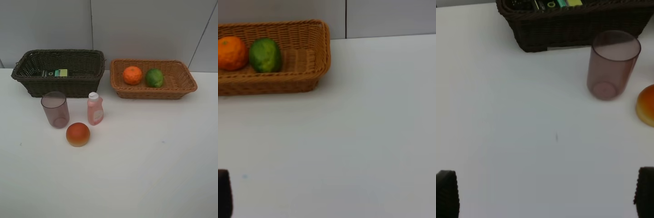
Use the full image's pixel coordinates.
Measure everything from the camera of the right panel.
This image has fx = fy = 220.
**Question:** The cup at pixel (613, 66) — real length?
A) 54.9 cm
B) 25.0 cm
C) 11.4 cm
**Answer:** C)

**Question:** Quick one: depth of the cup at pixel (613, 66)?
A) 4.3 cm
B) 8.4 cm
C) 16.4 cm
D) 32.2 cm
**Answer:** D)

**Question:** How wide is the cup at pixel (613, 66), for grasping purposes?
A) 6.7 cm
B) 9.9 cm
**Answer:** A)

